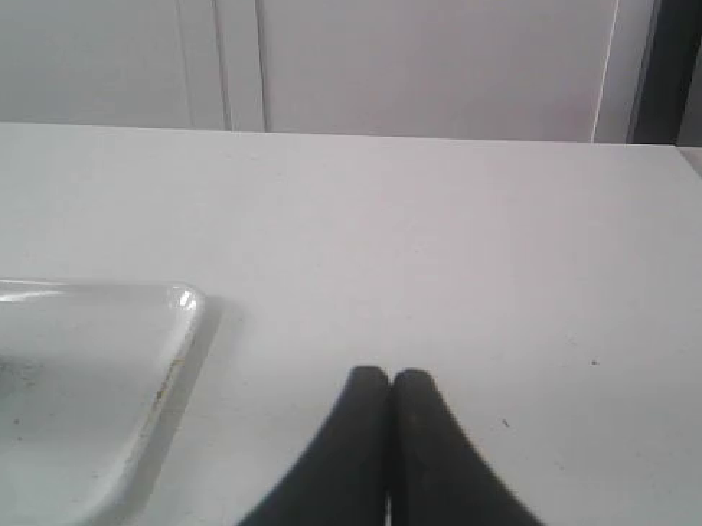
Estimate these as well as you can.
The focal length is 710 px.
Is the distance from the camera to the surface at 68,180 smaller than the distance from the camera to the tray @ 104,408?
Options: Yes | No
No
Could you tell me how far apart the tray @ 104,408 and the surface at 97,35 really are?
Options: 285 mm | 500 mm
500 mm
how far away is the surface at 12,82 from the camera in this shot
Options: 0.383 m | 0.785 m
0.785 m
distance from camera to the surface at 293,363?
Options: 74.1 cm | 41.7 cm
41.7 cm
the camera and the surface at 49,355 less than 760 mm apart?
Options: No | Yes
Yes
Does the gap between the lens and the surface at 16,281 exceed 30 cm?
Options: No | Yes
Yes
